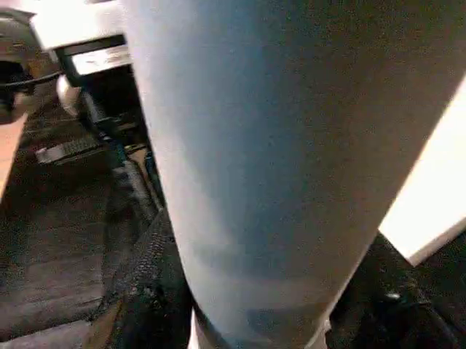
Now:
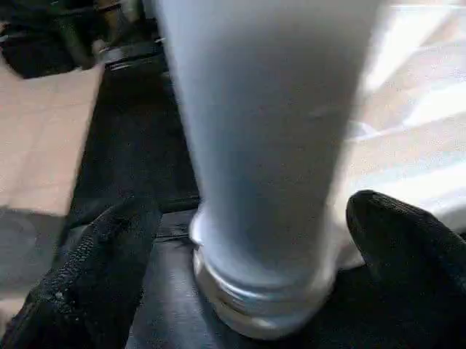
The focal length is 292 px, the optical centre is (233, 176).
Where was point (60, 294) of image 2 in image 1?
on the gripper
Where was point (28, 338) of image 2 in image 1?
on the gripper
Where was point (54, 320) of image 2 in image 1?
on the gripper
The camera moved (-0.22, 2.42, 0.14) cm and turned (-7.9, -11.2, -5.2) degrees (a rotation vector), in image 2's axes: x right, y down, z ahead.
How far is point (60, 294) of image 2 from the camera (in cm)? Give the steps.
Match in image 1: it moves with the camera, so can't triangulate
Estimated depth: about 5.5 cm
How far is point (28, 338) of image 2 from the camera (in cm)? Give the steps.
Match in image 1: it moves with the camera, so can't triangulate
Estimated depth: about 5.1 cm
